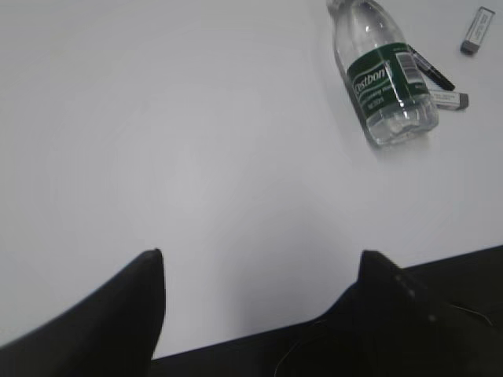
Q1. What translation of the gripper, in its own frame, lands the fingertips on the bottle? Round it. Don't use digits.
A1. Eleven centimetres to the right, three centimetres up and twenty-five centimetres forward.

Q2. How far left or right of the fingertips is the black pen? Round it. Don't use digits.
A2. Seventeen centimetres to the right.

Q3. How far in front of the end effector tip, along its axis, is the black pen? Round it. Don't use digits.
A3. Thirty-one centimetres.

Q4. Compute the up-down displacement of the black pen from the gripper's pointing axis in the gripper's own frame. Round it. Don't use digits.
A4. Three centimetres up.

